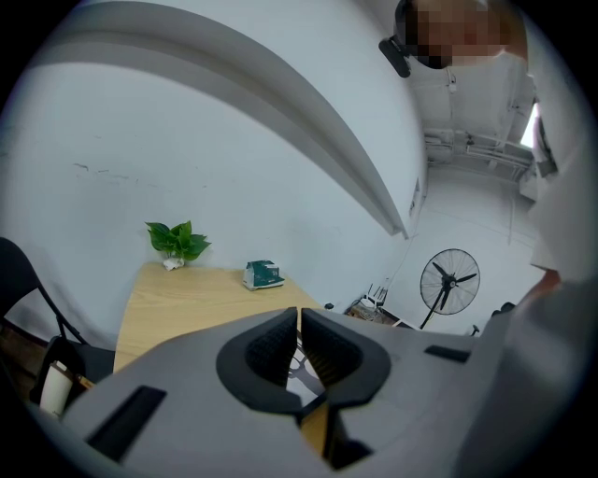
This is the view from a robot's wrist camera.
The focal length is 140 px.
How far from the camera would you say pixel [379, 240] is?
Pixel [379, 240] sits about 1549 mm away.
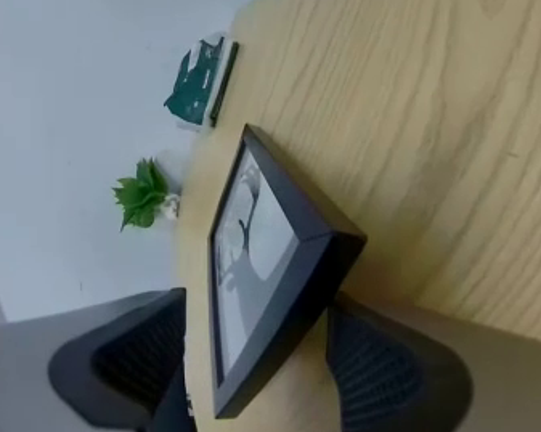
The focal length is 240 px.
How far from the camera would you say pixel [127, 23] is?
Pixel [127, 23] sits about 353 mm away.
